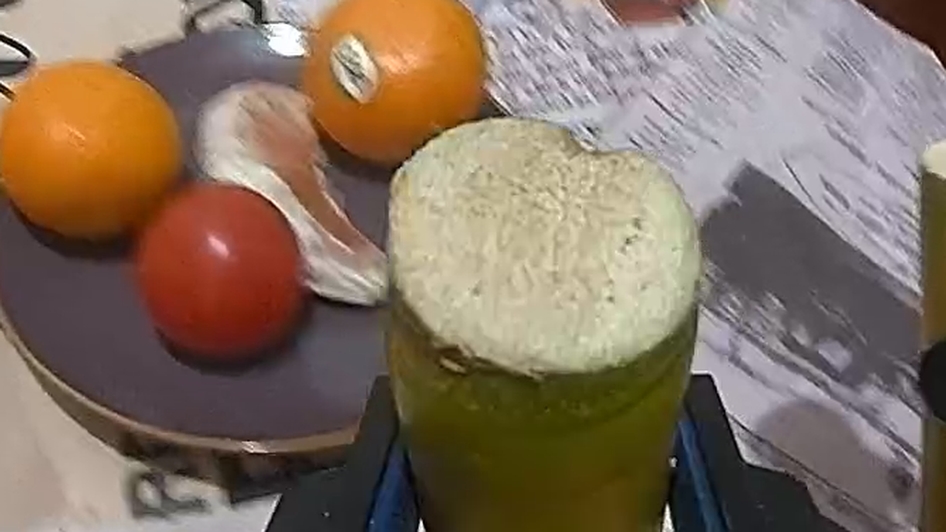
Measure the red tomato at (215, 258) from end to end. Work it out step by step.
True size ≈ 4.9 cm
Edges: (191, 186), (248, 357)
Size in pixels = √((248 - 191)² + (357 - 186)²) = 180 px
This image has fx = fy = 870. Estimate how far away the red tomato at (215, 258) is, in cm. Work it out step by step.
Distance from the camera = focal length · true size / size in pixels = 870 · 4.9 / 180 = 23.7 cm
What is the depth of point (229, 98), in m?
0.298
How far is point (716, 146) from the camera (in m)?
0.357
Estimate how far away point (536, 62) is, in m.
0.371
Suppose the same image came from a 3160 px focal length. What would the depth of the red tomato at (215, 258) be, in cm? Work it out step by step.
Distance from the camera = focal length · true size / size in pixels = 3160 · 4.9 / 180 = 86.0 cm
